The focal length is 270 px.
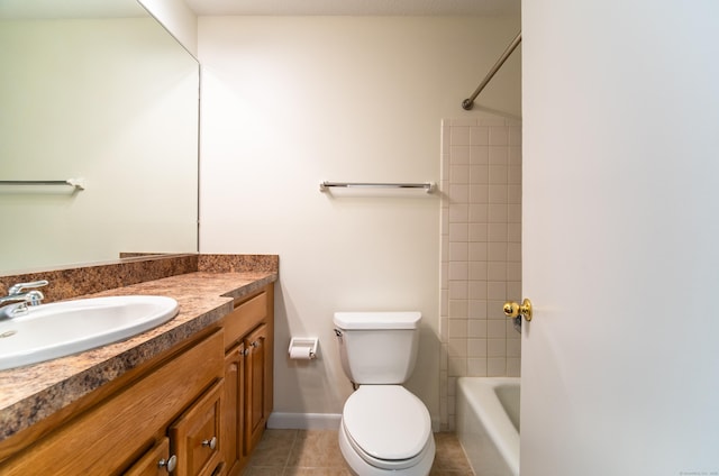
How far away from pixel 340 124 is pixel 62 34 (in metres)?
1.17

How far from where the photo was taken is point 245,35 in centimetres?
164

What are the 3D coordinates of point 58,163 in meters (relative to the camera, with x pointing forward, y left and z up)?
(1.02, 1.12, 0.28)

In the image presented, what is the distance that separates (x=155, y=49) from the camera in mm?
1396

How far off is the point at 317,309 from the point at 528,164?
1287mm

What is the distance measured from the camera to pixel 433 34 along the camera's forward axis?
1624 millimetres

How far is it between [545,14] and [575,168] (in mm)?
433

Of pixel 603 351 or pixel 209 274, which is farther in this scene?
pixel 209 274

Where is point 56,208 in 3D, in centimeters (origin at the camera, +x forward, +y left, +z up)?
(101, 112, 11)

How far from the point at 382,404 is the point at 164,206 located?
148 centimetres

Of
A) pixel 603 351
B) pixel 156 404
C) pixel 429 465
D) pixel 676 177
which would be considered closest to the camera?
pixel 676 177

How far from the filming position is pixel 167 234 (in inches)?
58.6

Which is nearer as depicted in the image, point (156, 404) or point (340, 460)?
point (156, 404)

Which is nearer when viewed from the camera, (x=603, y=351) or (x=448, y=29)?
(x=603, y=351)

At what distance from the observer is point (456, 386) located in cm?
160

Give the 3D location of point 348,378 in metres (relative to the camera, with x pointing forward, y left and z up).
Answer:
(1.53, 0.06, -0.79)

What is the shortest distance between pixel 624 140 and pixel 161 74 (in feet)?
6.28

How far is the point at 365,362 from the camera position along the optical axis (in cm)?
143

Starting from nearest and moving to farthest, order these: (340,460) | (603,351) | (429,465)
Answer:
1. (603,351)
2. (429,465)
3. (340,460)

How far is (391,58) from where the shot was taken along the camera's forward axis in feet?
5.35

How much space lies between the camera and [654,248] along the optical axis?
0.43m

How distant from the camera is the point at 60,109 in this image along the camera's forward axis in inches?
39.7

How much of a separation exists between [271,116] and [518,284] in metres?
1.78
